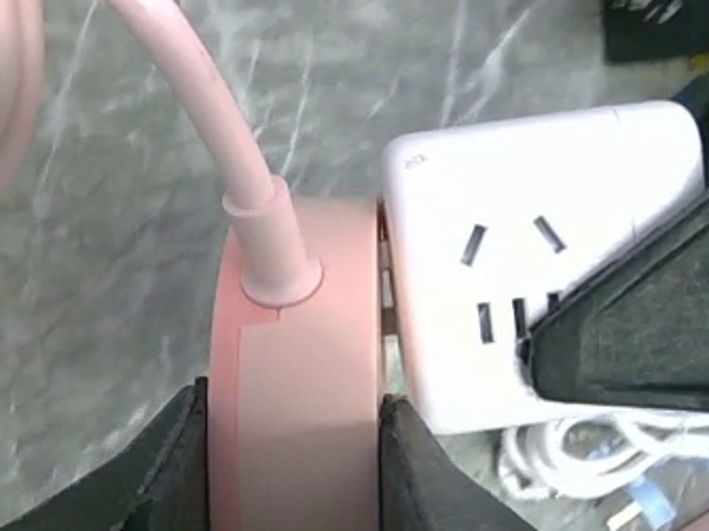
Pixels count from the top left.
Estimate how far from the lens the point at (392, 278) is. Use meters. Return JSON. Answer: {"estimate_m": 0.150}
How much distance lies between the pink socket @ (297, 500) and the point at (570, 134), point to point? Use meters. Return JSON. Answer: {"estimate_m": 0.078}
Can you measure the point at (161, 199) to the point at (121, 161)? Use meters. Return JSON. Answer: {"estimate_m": 0.018}
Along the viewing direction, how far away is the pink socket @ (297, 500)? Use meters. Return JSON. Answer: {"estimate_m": 0.130}
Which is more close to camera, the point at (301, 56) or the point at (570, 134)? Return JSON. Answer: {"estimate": "point at (570, 134)"}
